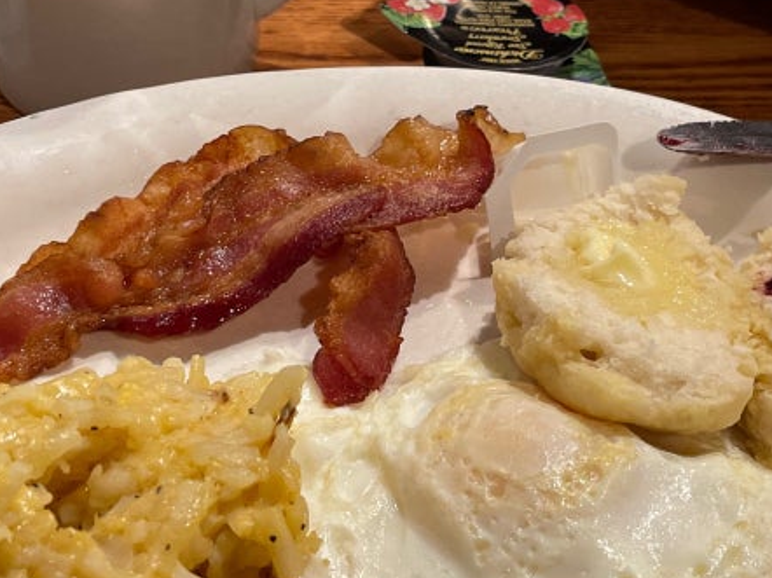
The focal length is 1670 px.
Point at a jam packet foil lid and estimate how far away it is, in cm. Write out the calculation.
Location: (493, 27)
Opposite edges: (383, 13), (587, 37)
Span in the image = √((587 − 383)² + (37 − 13)²) = 205 px
Real span ≈ 5.3 cm
Depth = focal length × real span ÷ span in the image = 1670 × 5.3 ÷ 205 = 43.2 cm
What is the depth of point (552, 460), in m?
0.293
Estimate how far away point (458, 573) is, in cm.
28.8
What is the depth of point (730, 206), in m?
0.367
